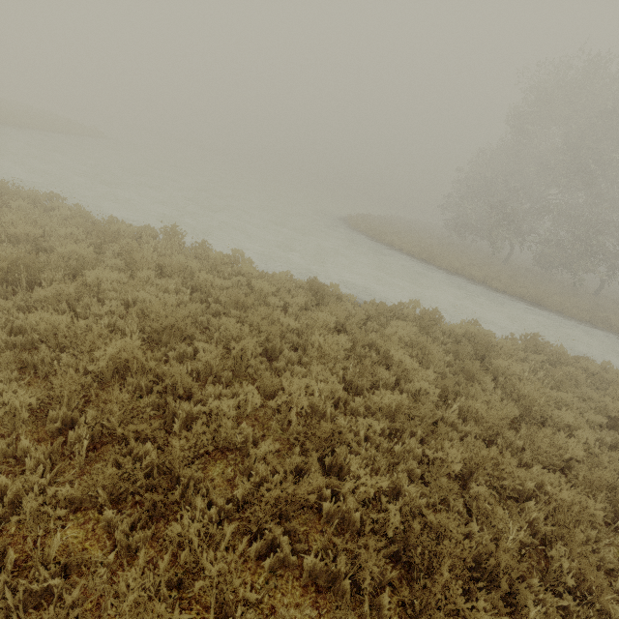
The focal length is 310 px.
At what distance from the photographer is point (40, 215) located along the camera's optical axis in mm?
8164

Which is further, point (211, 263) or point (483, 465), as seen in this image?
point (211, 263)

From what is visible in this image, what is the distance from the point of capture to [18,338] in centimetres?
437

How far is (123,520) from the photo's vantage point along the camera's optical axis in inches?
119

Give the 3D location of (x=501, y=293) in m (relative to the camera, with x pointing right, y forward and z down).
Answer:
(11.58, 18.67, -0.96)

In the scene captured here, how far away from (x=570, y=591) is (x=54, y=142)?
3226cm

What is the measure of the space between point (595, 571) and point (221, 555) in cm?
411

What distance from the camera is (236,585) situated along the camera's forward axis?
248 cm

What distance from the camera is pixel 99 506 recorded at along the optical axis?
3.08 m

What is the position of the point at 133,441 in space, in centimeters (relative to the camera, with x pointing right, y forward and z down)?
(-197, 347, 148)

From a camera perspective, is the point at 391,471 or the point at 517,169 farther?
the point at 517,169

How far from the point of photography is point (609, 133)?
22.1 meters

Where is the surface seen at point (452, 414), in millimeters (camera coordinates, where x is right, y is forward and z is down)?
(2589, 5617, 1905)

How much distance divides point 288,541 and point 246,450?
4.00 ft

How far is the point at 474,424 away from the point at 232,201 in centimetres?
2088

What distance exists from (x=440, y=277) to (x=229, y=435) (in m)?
17.2

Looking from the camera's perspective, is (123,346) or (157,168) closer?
(123,346)

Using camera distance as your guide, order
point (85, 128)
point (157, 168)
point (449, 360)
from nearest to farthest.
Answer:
point (449, 360), point (157, 168), point (85, 128)

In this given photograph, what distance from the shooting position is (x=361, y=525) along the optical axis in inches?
143

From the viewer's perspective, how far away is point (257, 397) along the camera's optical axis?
4.32 meters

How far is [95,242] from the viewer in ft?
25.6

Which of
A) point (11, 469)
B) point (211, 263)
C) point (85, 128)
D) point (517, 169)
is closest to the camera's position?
point (11, 469)
